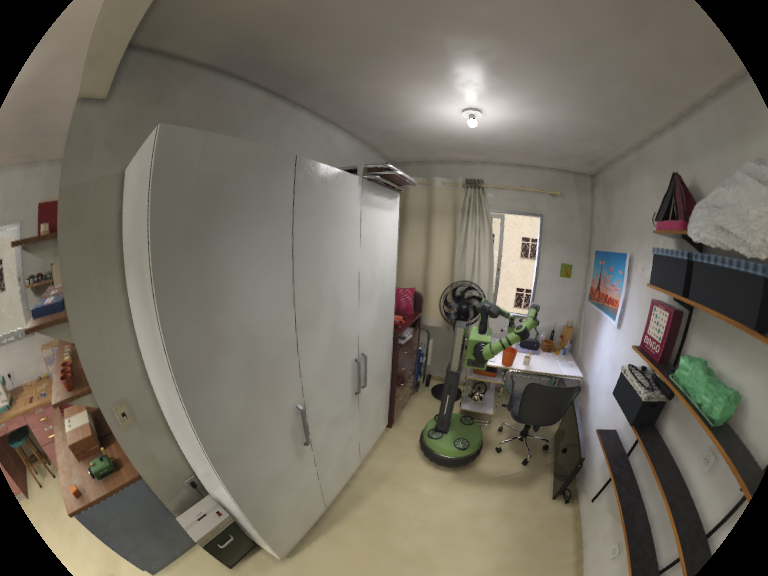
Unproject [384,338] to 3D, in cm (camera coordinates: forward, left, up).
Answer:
(187.2, -0.4, -37.5)

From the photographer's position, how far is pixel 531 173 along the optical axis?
7.401ft

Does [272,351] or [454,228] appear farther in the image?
[454,228]

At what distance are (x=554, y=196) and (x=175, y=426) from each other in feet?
11.357

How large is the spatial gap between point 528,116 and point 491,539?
285.7cm

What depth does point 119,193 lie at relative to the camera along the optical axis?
1.814 ft

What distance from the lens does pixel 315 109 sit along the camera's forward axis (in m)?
1.421

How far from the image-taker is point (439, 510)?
1.335 meters

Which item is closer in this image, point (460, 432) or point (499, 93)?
point (499, 93)

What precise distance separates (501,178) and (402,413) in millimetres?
2765

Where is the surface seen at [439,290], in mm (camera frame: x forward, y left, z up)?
(2860, -631, -28)

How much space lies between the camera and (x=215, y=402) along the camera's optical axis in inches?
24.33

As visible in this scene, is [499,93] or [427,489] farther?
[427,489]

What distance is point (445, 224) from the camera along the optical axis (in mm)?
2710

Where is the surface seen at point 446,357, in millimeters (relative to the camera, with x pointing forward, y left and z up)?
(3064, -785, -873)

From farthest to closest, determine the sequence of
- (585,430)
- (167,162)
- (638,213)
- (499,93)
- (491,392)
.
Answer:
(491,392)
(585,430)
(638,213)
(499,93)
(167,162)

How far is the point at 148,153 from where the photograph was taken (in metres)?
0.385

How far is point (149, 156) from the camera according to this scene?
381 millimetres

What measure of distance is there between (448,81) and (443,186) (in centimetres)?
161.2

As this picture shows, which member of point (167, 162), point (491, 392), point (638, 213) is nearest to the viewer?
point (167, 162)

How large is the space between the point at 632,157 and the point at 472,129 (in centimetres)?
134.8

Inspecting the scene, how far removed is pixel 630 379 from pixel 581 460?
2.379 ft

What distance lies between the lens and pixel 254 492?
0.731 meters
